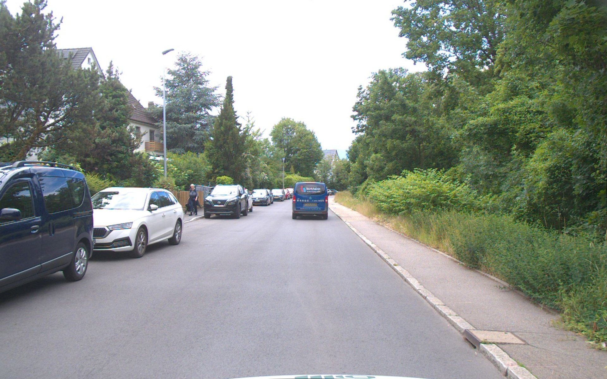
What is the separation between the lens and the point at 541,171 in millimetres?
12714

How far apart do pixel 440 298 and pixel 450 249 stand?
185 inches

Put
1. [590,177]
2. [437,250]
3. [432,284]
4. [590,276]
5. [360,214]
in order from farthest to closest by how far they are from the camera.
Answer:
1. [360,214]
2. [437,250]
3. [590,177]
4. [432,284]
5. [590,276]

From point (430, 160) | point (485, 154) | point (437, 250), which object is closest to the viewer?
point (437, 250)

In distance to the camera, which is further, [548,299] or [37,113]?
[37,113]

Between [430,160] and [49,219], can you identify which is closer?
[49,219]

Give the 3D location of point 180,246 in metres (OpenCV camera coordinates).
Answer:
(-3.40, 1.53, 13.54)

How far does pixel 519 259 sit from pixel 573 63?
5.01 m

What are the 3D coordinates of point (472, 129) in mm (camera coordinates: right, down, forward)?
(5528, -1825, 17158)

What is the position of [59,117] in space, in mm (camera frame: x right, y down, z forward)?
(-7330, -1941, 15045)

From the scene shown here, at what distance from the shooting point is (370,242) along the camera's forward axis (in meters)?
14.6

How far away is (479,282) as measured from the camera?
8.18 m

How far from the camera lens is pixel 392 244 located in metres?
13.9

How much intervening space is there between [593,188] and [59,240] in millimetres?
11156

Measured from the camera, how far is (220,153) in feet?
158

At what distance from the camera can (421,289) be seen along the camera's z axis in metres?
8.03

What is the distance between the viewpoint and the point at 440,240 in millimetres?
12921

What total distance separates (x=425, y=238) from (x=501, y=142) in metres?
4.64

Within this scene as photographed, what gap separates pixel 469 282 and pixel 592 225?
4118 mm

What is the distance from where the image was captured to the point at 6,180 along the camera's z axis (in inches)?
257

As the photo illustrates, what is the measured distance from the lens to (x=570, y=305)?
6.15m

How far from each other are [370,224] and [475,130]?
268 inches

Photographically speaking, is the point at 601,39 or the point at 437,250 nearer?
the point at 601,39
